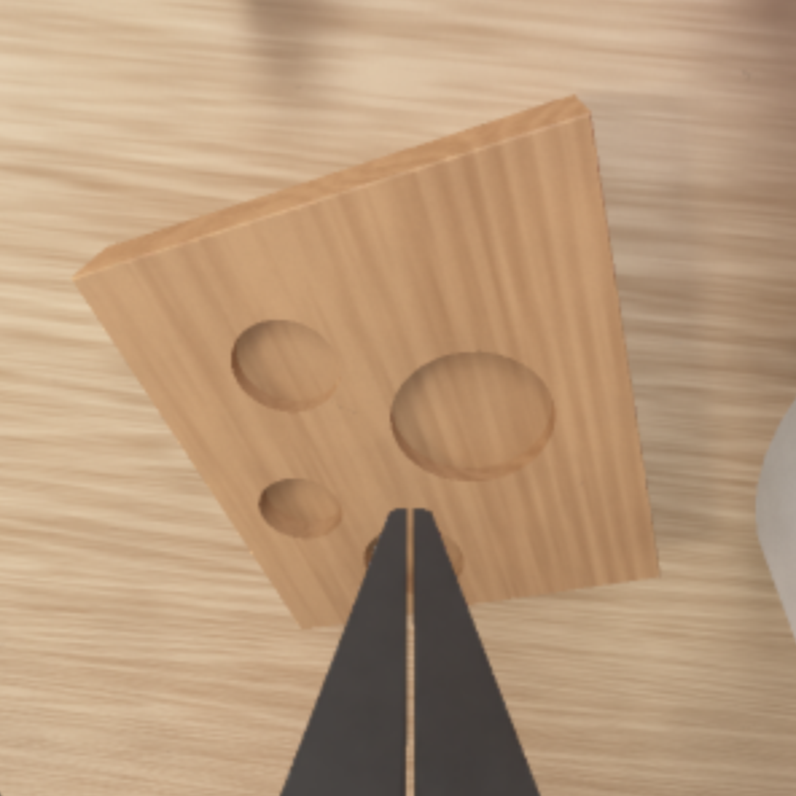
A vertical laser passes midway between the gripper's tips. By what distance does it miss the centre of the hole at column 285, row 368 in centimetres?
Around 3.2 centimetres.
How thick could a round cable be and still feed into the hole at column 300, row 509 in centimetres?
Around 2.4 centimetres.
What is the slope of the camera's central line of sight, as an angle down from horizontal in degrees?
Around 54 degrees.
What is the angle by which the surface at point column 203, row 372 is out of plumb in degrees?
Around 90 degrees.
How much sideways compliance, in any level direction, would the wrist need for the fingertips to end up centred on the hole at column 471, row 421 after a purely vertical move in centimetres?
Around 1.5 centimetres.
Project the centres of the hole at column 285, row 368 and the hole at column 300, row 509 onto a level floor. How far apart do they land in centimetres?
Around 4.7 centimetres.
